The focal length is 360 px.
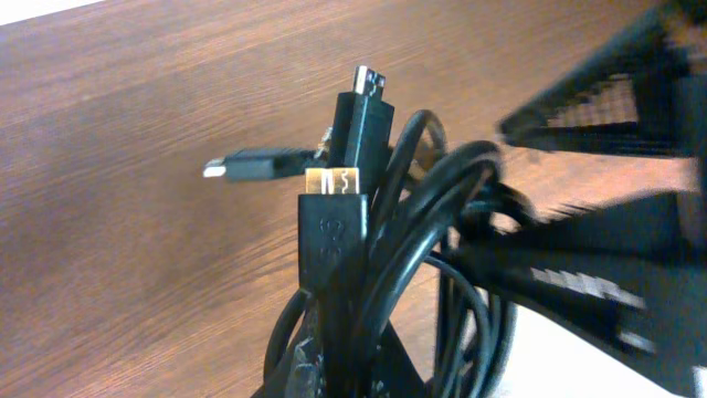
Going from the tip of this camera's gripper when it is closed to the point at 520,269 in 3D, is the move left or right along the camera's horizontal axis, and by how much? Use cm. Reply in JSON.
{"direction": "right", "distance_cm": 5.5}

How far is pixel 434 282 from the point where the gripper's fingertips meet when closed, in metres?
0.270

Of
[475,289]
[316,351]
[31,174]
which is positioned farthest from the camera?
[31,174]

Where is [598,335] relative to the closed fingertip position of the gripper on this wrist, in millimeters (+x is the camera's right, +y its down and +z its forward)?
(78, 9, 17)

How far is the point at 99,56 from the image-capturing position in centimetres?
41.7

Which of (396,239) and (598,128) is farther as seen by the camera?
(598,128)

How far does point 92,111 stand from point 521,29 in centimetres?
55.4

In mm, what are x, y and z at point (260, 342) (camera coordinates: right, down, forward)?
(-83, 125, 315)

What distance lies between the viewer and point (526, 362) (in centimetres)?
32.9

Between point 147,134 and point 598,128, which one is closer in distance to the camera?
point 598,128

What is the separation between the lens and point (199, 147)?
383 millimetres

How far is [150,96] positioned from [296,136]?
17.3cm

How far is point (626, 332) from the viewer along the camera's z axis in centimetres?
10.5

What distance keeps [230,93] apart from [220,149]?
75 mm

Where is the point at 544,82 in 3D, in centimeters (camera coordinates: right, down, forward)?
(24.8, -15.3, 46.5)

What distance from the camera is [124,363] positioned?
0.981 feet

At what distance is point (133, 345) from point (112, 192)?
0.494 ft

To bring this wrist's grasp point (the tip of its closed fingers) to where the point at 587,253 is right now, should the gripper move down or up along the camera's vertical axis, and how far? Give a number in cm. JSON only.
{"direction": "up", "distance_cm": 2.0}

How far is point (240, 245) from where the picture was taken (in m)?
0.346

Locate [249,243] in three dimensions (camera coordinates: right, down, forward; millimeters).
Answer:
(-102, 42, 348)

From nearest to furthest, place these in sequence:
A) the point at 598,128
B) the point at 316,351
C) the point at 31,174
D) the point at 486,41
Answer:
1. the point at 316,351
2. the point at 598,128
3. the point at 31,174
4. the point at 486,41

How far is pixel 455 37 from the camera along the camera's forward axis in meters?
0.482

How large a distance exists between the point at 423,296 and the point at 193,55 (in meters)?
0.383

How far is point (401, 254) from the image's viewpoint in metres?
0.082

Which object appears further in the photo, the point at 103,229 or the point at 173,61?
the point at 173,61

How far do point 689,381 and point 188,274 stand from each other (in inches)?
13.39

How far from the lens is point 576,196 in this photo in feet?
1.321
